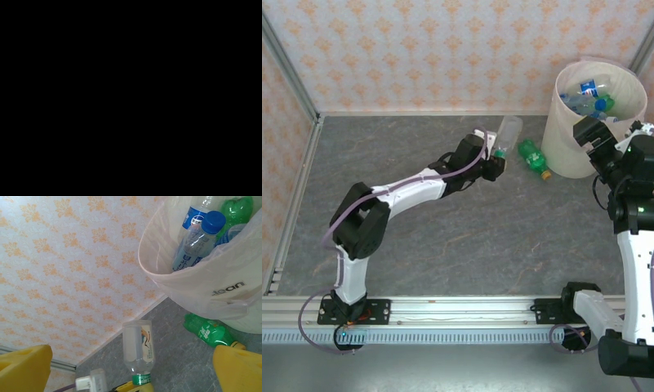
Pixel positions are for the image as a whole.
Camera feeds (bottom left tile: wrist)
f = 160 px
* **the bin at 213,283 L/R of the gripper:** right
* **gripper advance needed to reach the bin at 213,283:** 12.2 centimetres
